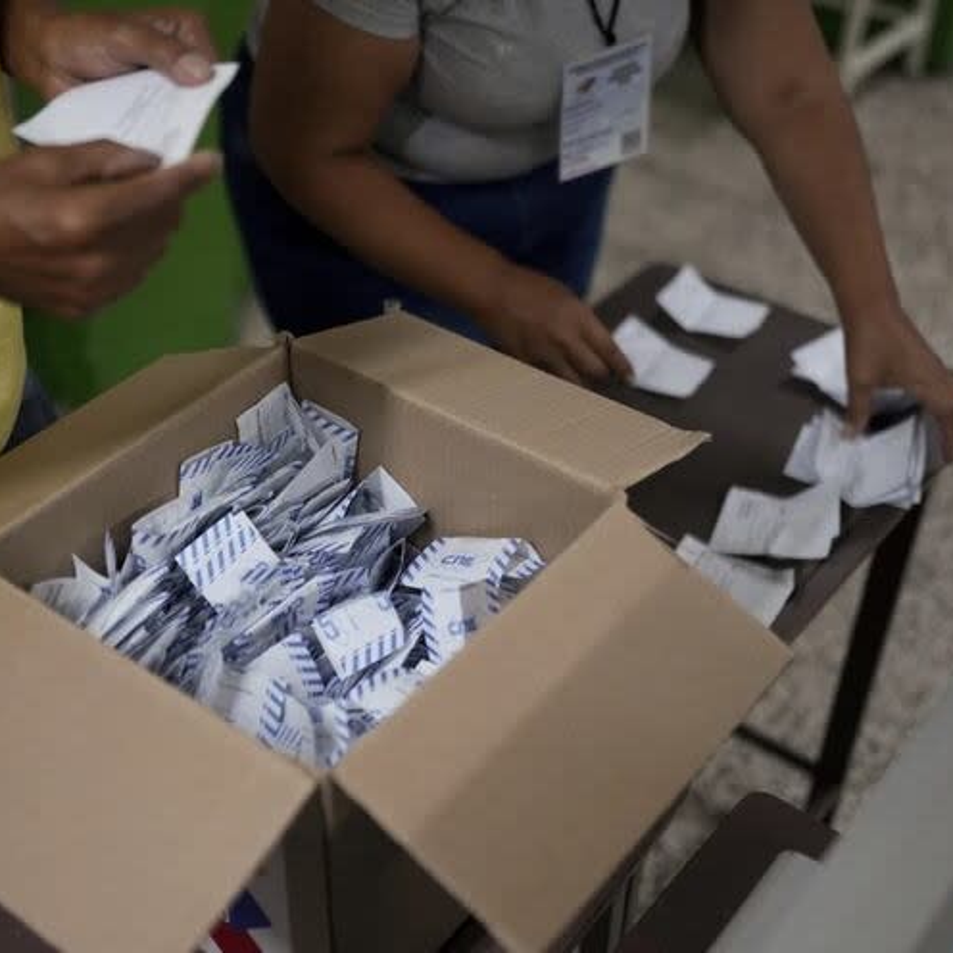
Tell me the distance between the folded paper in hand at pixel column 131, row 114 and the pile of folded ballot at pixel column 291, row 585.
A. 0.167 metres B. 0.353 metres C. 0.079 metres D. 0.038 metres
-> B. 0.353 metres
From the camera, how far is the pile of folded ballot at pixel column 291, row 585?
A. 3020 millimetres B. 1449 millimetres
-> B. 1449 millimetres
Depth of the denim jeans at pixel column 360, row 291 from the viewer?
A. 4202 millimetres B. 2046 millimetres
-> B. 2046 millimetres
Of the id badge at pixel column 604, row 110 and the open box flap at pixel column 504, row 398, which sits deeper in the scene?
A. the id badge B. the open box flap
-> A. the id badge
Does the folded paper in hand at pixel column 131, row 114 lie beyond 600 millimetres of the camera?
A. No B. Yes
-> B. Yes
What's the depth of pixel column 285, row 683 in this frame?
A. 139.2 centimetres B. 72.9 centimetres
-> A. 139.2 centimetres
